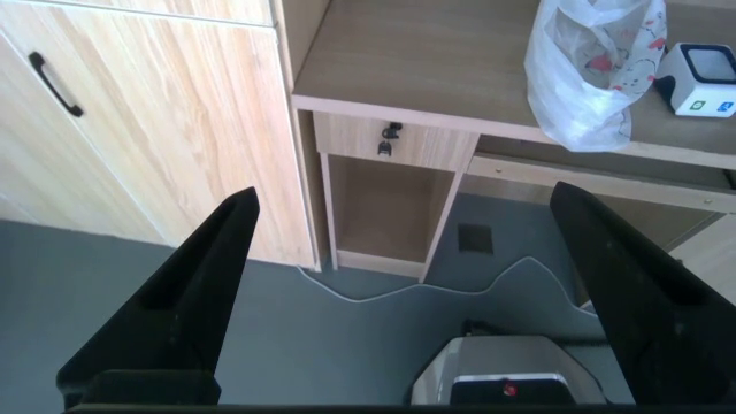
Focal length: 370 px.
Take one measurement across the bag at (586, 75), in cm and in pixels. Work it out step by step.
Real size ≈ 19.5 cm
Endpoints: (527, 75), (653, 75)
Apparent size = 653 - 527 = 126 px
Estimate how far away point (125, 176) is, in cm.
86.9
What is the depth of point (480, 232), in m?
1.256
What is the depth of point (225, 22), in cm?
52.4
